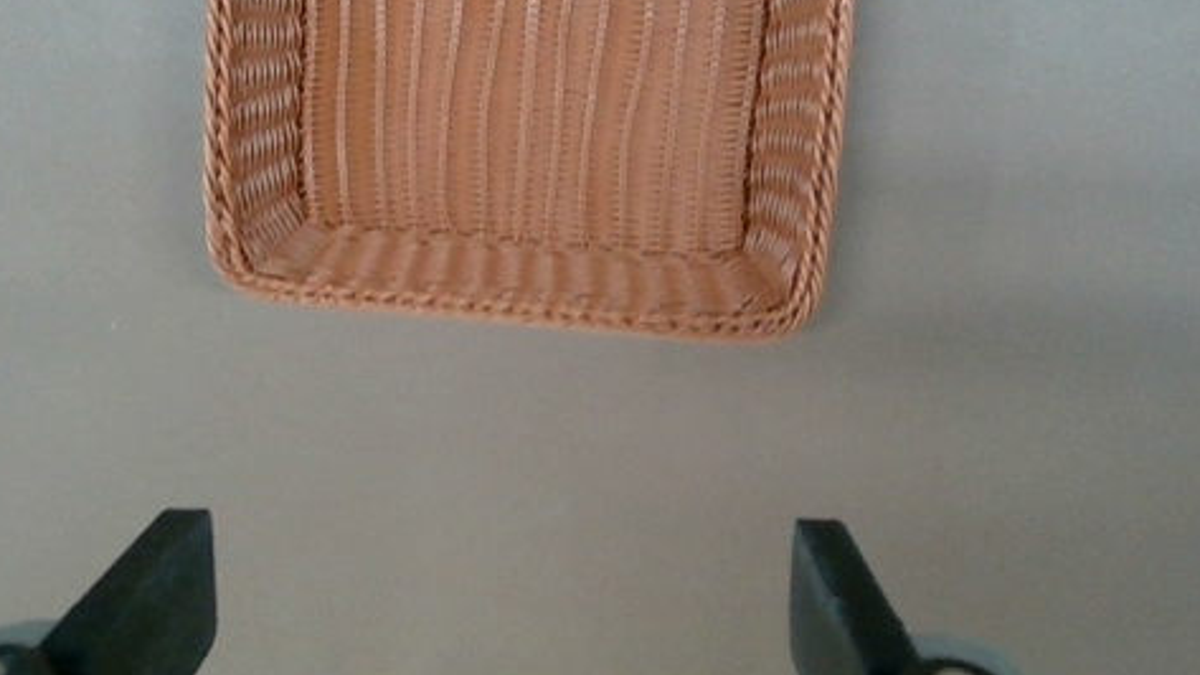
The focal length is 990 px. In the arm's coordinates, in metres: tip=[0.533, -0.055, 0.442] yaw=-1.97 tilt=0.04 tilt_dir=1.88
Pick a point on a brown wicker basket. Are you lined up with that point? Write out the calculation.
Brown wicker basket: at (516, 90)
Spot straight below the gripper: (573, 219)
Offset right in the picture: about -0.033 m
Offset up in the picture: about 0.079 m
Picture right, in the arm's axes = (cos(yaw), sin(yaw)) = (cos(-1.97), sin(-1.97)) = (-0.389, -0.921)
Picture up, in the arm's axes = (-sin(yaw), cos(yaw)) = (0.921, -0.389)
Move = offset right * picture right + offset up * picture up = -0.033 * (-0.389, -0.921) + 0.079 * (0.921, -0.389) = (0.086, 0.000) m
New position = tip + move = (0.533, -0.055) + (0.086, 0.000) = (0.619, -0.055) m
Length of the move = sqrt(0.086^2 + 0.000^2) = 0.086 m
Lined up (within 0.02 m)? 0.086 >= 0.02, so no
